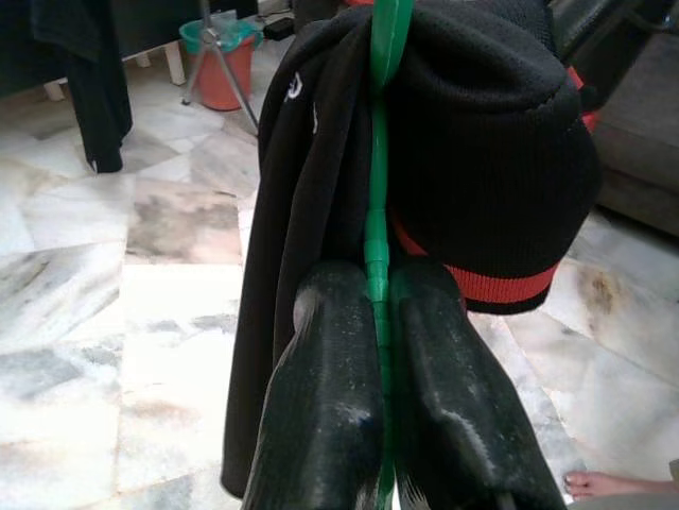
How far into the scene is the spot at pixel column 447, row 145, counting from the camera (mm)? About 86 mm.
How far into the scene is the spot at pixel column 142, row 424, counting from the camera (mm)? About 834 mm.
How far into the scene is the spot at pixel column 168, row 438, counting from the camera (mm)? About 823 mm.
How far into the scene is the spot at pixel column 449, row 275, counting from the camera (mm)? About 86 mm.
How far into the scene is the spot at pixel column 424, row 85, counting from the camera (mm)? About 82 mm.
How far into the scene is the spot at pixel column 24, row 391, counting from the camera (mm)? About 856 mm.
